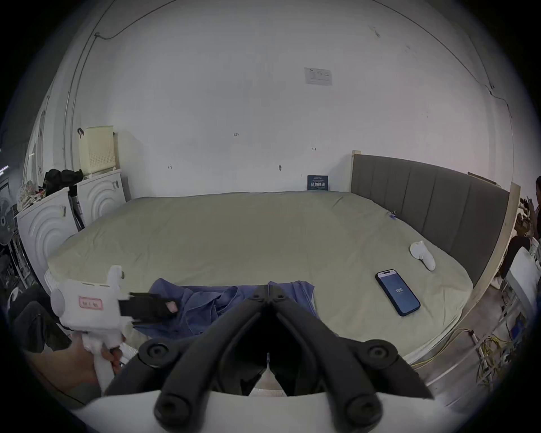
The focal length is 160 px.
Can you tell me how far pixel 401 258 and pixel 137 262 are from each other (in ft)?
2.882

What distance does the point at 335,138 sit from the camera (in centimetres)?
113.4

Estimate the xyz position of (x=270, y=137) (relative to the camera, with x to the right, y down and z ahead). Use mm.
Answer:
(1, -617, 1143)

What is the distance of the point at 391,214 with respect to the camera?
619 mm

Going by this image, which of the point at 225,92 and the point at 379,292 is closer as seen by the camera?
the point at 379,292

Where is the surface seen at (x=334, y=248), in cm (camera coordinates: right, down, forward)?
(21.1, 10.4, 49.2)

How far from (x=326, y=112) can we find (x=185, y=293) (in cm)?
140.6

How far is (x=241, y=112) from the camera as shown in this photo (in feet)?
3.496

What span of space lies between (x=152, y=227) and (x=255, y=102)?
1112mm

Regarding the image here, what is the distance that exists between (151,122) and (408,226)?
6.557ft

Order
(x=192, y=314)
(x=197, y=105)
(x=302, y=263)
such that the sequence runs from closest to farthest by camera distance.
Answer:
1. (x=192, y=314)
2. (x=302, y=263)
3. (x=197, y=105)

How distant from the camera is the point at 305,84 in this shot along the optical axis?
968 millimetres

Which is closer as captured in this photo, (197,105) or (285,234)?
(285,234)

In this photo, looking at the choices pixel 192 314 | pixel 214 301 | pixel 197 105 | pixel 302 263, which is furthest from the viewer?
pixel 197 105

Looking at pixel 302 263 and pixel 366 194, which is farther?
pixel 366 194

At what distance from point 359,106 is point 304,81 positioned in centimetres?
50.4

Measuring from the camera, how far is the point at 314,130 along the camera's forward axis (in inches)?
43.91

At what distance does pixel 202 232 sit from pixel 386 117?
1703 mm

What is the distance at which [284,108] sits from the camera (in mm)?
1053

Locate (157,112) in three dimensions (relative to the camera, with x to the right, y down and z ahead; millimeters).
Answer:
(-1034, -954, 1012)

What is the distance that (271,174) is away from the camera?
1252mm

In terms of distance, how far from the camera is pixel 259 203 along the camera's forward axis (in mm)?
971

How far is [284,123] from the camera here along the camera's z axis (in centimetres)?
110.0
